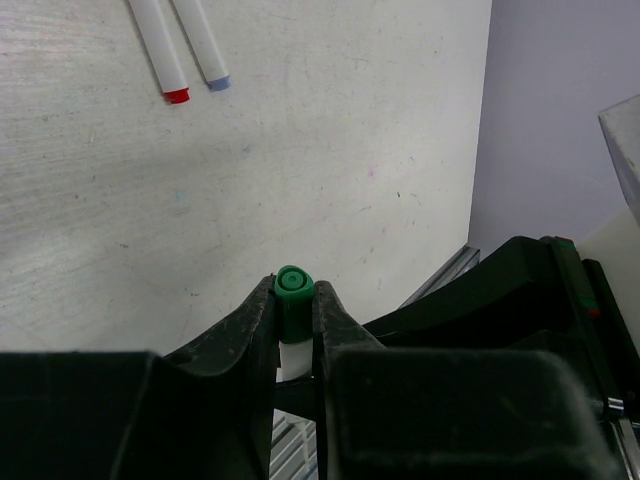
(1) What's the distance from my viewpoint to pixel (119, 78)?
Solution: about 182 millimeters
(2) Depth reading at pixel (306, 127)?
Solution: about 293 millimeters
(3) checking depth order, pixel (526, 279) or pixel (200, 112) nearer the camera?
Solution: pixel (526, 279)
